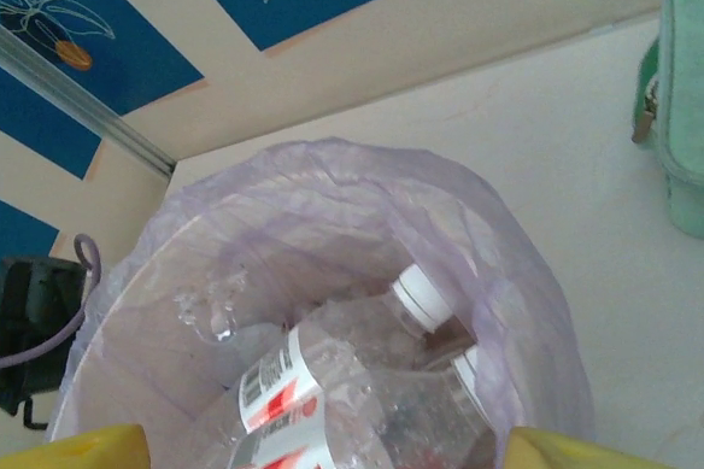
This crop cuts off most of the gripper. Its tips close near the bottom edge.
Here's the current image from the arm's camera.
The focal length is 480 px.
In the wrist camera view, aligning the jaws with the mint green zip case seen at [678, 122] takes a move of 0.266 m to the right and 0.019 m up.
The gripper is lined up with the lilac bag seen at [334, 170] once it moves 0.004 m to the right and 0.018 m up.
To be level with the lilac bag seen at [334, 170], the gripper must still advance 0.152 m.
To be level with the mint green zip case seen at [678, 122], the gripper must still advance 0.302 m.
